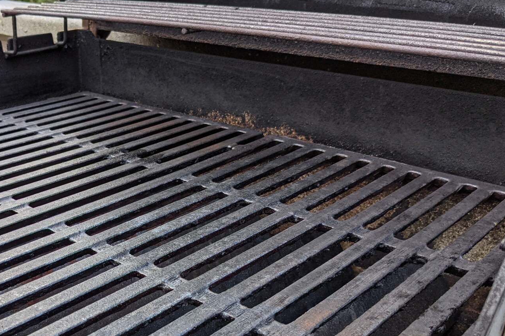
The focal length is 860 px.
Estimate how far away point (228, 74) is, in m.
1.11
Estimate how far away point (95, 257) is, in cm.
82.4
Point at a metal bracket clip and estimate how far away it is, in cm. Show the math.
Pixel: (31, 51)
Endpoints: (12, 32), (65, 42)
Size in the image = √((65 - 12)² + (42 - 32)²) = 54 px
Actual size ≈ 7.5 cm
Distance from the camera = focal length · actual size / size in the image = 860 · 7.5 / 54 = 119.4 cm
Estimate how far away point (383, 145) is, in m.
1.00
